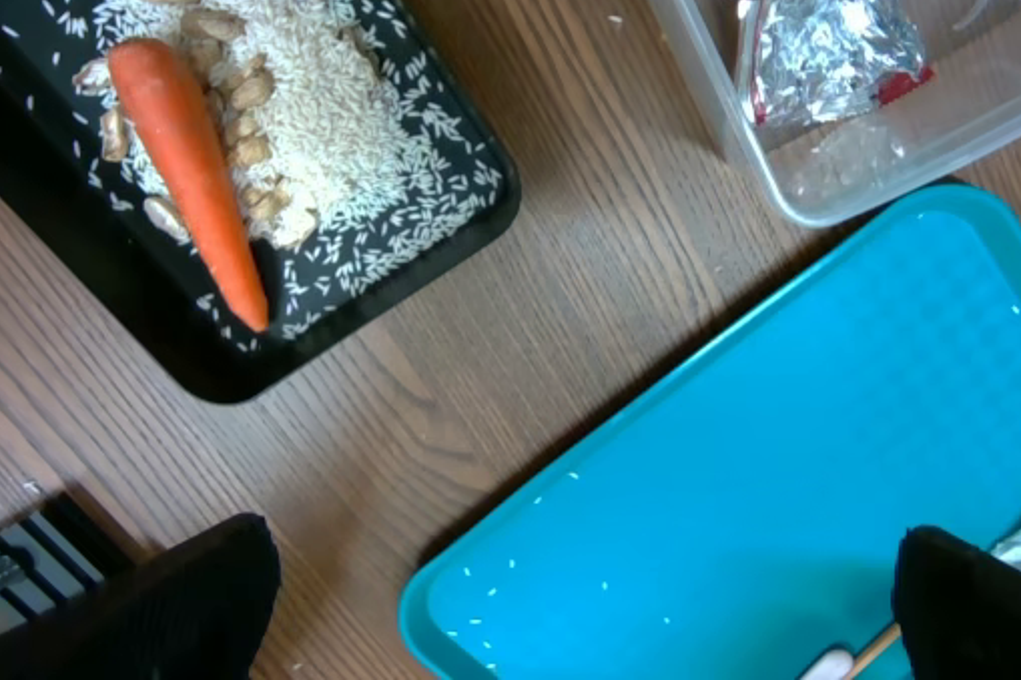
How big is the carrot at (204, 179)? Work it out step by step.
Physical size ≈ 12.1 cm
Edge pixels: (132, 40), (266, 298)
Size in the image = sqrt((266 - 132)^2 + (298 - 40)^2) = 291 px
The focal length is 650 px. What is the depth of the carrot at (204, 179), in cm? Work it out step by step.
Distance from the camera = focal length * physical size / size in the image = 650 * 12.1 / 291 = 27.0 cm
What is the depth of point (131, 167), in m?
0.30
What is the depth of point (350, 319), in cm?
32.8
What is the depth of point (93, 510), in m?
0.36
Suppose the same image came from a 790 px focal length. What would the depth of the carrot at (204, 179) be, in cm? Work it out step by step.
Distance from the camera = focal length * physical size / size in the image = 790 * 12.1 / 291 = 32.8 cm
